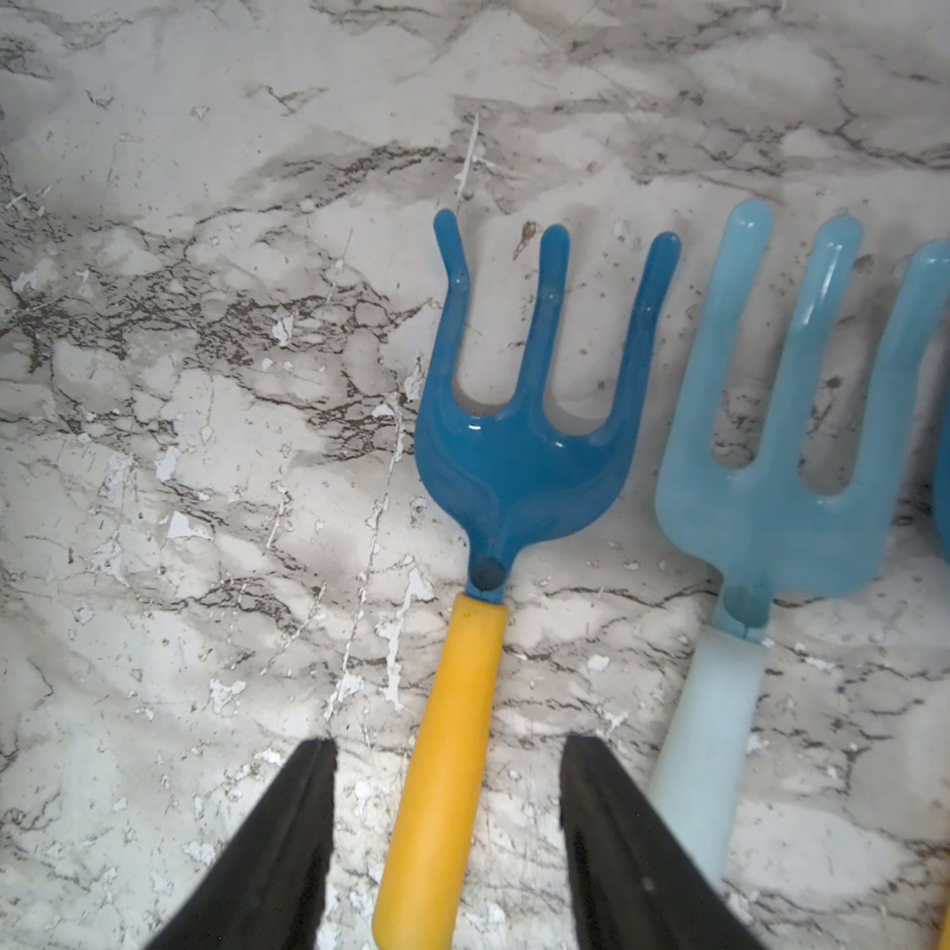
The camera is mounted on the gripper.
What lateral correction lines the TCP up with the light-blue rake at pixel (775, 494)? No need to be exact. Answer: 0.10 metres right.
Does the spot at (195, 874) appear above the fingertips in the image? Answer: No.
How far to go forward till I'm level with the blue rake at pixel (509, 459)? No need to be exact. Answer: 0.09 metres.
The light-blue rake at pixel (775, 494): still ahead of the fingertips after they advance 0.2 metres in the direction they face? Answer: No.
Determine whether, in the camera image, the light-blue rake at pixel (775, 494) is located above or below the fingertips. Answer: Above.
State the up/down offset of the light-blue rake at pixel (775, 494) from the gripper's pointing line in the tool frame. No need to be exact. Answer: 0.01 metres up.
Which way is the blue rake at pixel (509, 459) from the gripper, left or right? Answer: Right.
